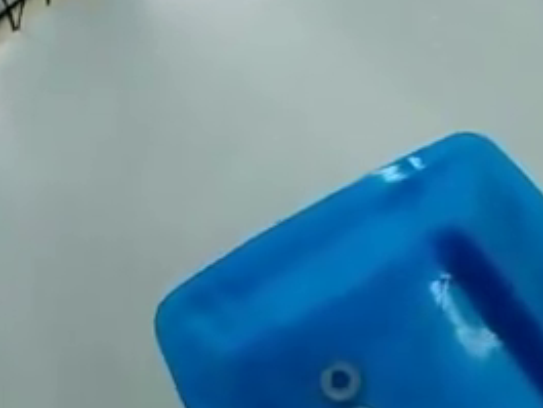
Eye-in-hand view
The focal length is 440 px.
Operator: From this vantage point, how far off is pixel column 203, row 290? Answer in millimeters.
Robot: 130 millimeters.
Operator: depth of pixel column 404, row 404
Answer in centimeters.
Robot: 13.7 centimeters.
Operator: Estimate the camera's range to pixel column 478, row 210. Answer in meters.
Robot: 0.142 meters.
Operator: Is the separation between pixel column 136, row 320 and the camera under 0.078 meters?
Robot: No.
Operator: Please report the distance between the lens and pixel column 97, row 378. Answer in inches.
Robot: 7.2 inches.
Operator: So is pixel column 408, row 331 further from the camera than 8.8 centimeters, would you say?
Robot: Yes.
